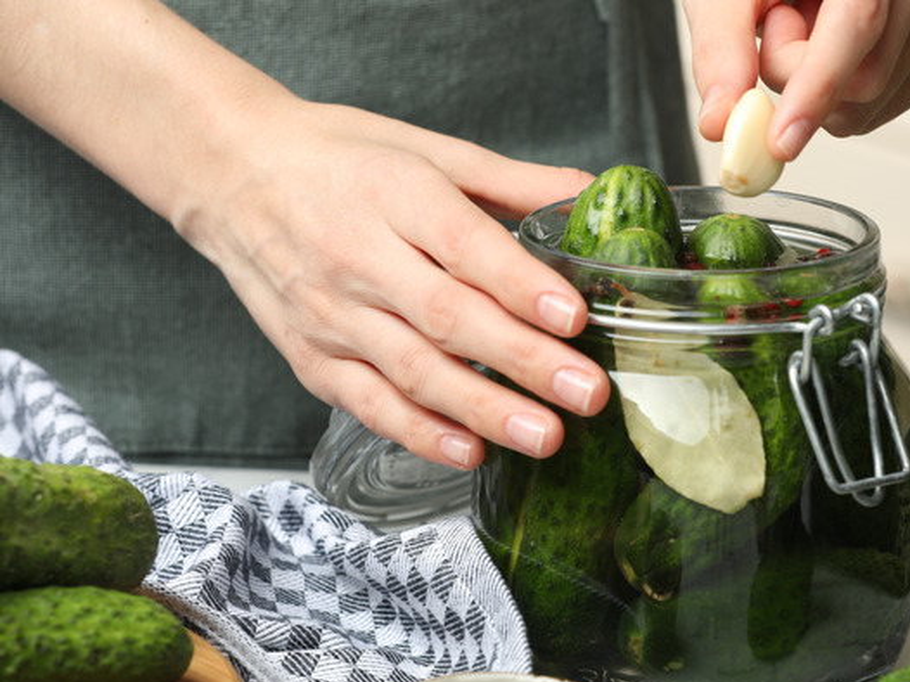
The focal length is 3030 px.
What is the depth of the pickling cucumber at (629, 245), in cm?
79.7
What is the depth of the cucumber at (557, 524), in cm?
81.1
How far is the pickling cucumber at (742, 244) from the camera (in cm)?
81.1
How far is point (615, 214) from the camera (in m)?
0.82
